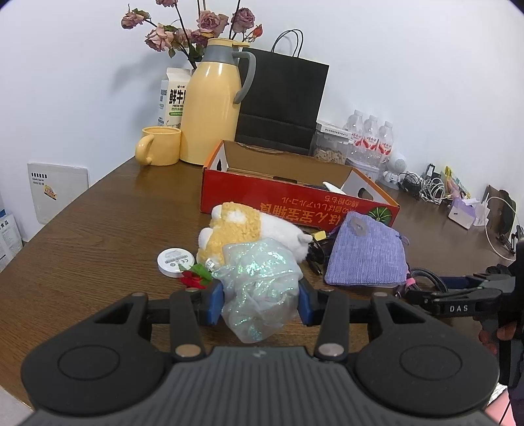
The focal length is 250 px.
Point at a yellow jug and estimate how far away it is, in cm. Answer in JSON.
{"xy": [215, 92], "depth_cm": 48.5}
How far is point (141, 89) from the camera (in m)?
0.682
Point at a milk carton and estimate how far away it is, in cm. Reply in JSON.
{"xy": [172, 87], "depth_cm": 53.8}
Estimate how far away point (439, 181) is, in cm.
78.0
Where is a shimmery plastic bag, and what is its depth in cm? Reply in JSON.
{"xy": [261, 274], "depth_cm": 13.2}
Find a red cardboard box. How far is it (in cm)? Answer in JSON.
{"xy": [270, 181], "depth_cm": 34.0}
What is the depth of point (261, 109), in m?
0.646
